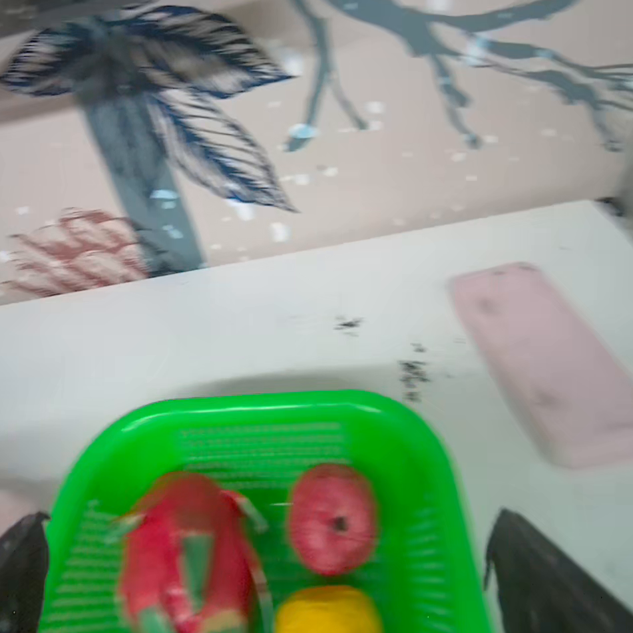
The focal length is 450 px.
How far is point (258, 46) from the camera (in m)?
0.486
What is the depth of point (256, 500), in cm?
36.6
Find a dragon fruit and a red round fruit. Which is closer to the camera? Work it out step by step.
Dragon fruit: pixel (192, 579), depth ≈ 26.4 cm
Red round fruit: pixel (334, 529), depth ≈ 29.3 cm
Compare the depths: 26.4 < 29.3
Answer: dragon fruit
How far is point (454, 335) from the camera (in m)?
0.466
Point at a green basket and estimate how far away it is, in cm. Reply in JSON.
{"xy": [254, 440], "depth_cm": 34.6}
